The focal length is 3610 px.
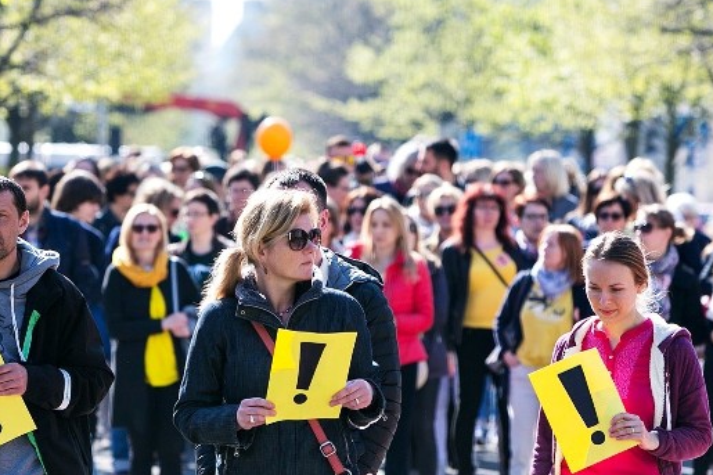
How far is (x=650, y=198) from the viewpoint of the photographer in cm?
2411

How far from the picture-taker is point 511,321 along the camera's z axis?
20926 millimetres

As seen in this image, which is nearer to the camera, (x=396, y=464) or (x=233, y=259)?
(x=233, y=259)

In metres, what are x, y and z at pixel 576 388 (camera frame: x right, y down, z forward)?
(0.69, 0.47, 11.36)

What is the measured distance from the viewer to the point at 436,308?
22.0m

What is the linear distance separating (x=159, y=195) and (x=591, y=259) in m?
12.6

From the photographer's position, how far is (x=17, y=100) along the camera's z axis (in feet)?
211

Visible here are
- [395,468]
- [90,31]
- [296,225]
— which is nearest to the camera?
[296,225]

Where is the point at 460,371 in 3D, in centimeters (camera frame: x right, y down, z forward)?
(68, 88, 2358)

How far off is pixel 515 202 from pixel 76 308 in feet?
50.0

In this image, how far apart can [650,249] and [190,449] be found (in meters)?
5.99

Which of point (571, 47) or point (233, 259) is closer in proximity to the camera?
point (233, 259)

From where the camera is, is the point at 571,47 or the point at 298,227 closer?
the point at 298,227

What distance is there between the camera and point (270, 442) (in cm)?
1055

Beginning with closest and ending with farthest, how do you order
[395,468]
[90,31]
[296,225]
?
[296,225] → [395,468] → [90,31]

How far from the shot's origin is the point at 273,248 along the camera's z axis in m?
10.7

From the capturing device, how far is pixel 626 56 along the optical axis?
5930 centimetres

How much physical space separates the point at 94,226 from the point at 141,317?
21.5ft

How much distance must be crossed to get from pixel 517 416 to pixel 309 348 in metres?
10.5

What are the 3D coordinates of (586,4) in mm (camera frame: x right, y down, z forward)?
(4102, -4152, 64546)

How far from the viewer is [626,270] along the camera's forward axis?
1140 cm

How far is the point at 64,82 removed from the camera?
2365 inches

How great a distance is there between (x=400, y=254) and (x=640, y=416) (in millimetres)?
9290
